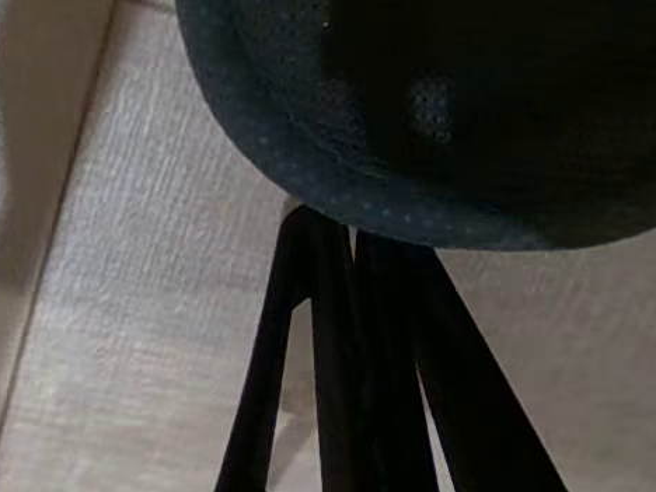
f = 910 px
the spot at pixel (103,278) range from camera:
19 centimeters
the spot at pixel (107,446) range from camera:
20 centimeters
the spot at pixel (107,446) ↔ the spot at pixel (166,59) distance:
9 centimeters
depth at the spot at pixel (205,189):
19 centimeters
estimated depth of the spot at pixel (159,16):
18 centimeters
